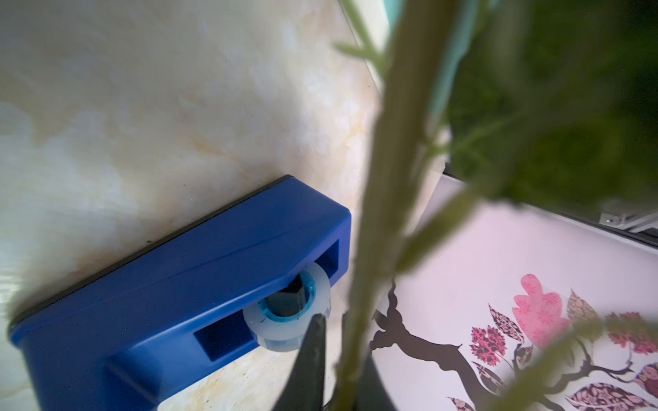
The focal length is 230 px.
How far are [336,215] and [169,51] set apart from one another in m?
0.11

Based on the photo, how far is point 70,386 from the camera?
0.08m

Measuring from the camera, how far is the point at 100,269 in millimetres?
111

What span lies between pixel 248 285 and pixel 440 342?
69.7cm

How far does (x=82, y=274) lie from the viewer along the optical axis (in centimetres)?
10.6

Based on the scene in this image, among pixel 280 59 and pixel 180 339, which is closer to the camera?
pixel 180 339

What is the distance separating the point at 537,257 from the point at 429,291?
28.8 centimetres

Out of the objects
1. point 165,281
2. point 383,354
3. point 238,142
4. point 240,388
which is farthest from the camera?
point 383,354

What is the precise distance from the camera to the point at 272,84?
14.7 cm

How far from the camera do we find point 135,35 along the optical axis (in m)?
0.09

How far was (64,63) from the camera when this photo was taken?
0.08m

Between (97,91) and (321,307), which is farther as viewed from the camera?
(321,307)

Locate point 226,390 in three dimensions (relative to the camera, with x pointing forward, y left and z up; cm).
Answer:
(23.0, 10.5, -18.1)

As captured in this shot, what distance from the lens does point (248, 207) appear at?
0.15 metres

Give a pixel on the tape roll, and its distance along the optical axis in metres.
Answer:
(288, 319), 0.119 metres

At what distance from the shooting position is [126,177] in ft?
0.35

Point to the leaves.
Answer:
(555,107)

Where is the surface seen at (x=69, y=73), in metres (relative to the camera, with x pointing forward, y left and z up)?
(0.083, 0.094, 0.042)

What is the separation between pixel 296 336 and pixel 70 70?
0.453 ft
